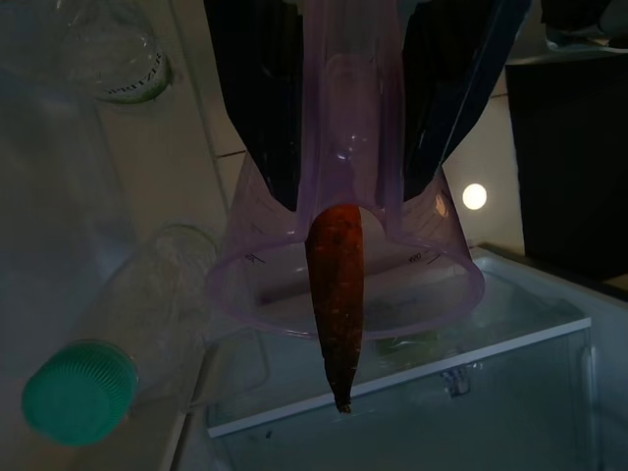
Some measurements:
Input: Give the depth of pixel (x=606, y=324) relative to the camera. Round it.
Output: ~44 centimetres.
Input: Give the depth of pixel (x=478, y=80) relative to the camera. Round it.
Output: ~7 centimetres.
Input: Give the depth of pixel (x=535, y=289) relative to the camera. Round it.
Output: ~53 centimetres.
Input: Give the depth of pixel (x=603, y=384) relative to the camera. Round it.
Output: ~46 centimetres.
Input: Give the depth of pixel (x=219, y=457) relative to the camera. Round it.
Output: ~41 centimetres.
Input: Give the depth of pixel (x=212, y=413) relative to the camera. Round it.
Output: ~42 centimetres.
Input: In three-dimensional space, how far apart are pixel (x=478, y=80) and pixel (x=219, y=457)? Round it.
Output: ~44 centimetres.
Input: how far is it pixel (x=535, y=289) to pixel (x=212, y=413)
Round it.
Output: ~45 centimetres.
